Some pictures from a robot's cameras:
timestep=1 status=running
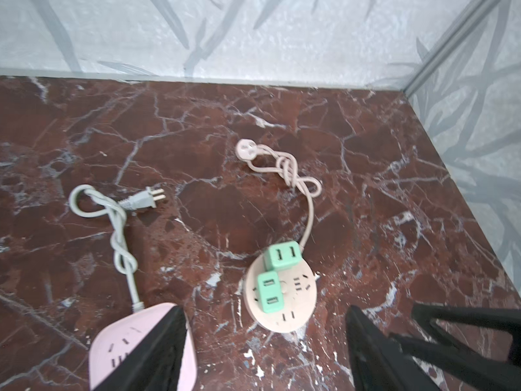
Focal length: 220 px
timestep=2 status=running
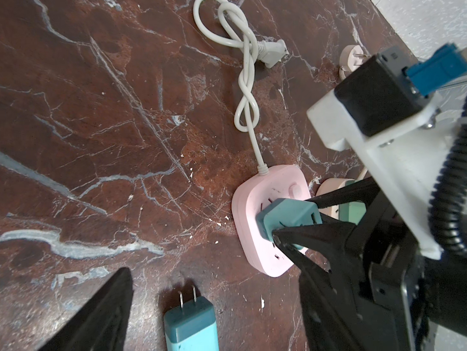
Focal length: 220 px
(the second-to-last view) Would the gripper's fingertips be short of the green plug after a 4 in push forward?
Yes
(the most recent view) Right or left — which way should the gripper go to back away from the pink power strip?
Left
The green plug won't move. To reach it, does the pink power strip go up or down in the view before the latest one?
Up
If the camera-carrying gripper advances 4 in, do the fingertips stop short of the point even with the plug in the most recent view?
Yes
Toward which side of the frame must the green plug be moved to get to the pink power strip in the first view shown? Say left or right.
Left
